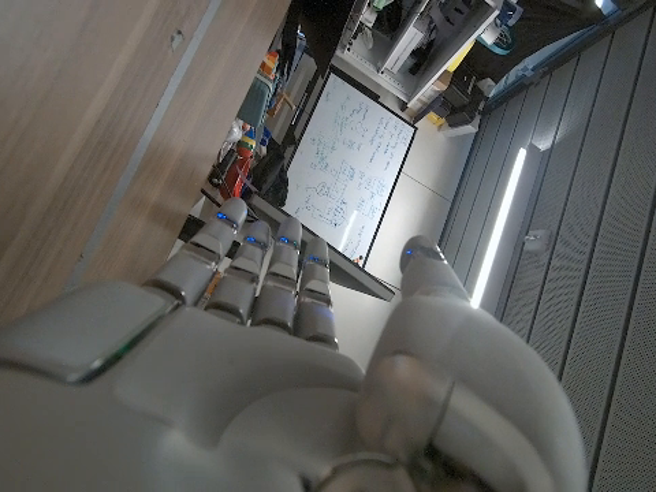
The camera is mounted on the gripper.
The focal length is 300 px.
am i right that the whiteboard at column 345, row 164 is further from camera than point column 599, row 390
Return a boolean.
true
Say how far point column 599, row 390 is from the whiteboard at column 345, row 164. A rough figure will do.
About 1.6 meters apart.
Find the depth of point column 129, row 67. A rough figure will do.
Maybe 0.2 meters.
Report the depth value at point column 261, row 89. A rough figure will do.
The depth is 0.7 meters.
